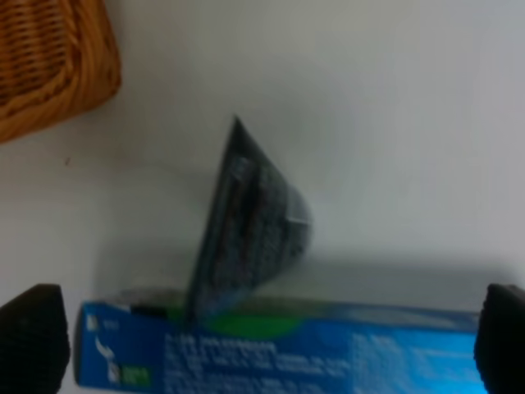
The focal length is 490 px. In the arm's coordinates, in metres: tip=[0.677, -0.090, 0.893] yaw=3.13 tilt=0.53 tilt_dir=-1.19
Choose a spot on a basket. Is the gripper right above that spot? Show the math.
Basket: at (80, 44)
Spot straight below the gripper: (334, 280)
Offset right in the image ≈ -0.125 m
Offset up in the image ≈ 0.128 m
Image right, in the arm's axes = (cos(yaw), sin(yaw)) = (cos(3.13), sin(3.13)) = (-1.000, 0.012)
Image up, in the arm's axes = (-sin(yaw), cos(yaw)) = (-0.012, -1.000)
Move = offset right × image right + offset up × image up = -0.125 × (-1.000, 0.012) + 0.128 × (-0.012, -1.000) = (0.123, -0.130) m
Target = tip + move = (0.677, -0.090) + (0.123, -0.130) = (0.800, -0.220) m
Length of the move = √(0.123² + (-0.130)²) = 0.179 m
Lined up (within 0.02 m)? 0.179 ≥ 0.02, so no
